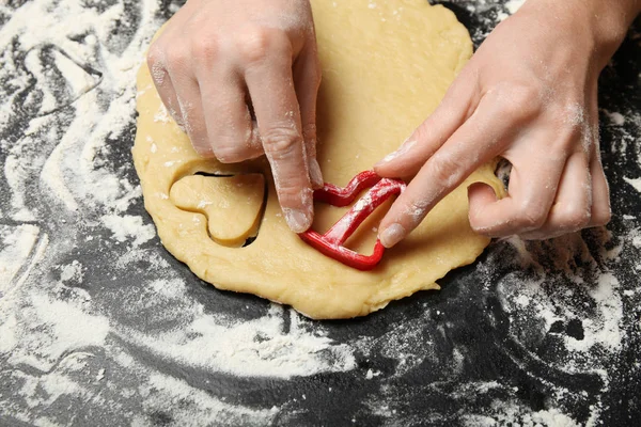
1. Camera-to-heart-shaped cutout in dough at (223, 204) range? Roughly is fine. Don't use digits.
Forty-three centimetres
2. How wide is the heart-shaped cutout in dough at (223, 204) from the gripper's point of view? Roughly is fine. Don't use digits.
Five centimetres
